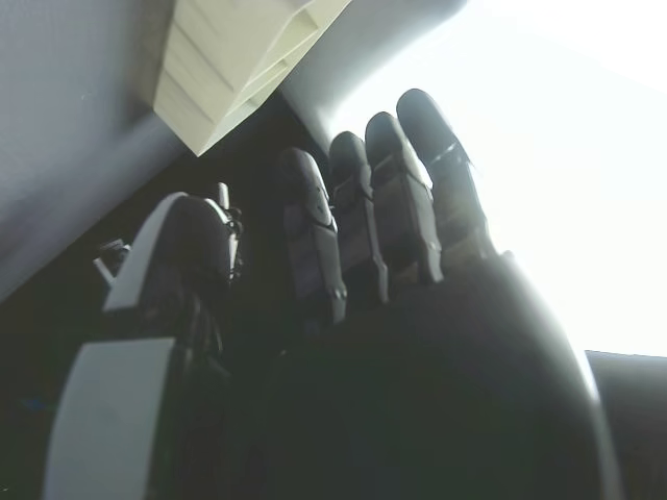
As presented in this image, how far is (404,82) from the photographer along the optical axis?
1.848ft

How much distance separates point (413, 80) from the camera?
55.7cm

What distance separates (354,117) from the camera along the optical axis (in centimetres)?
62.8
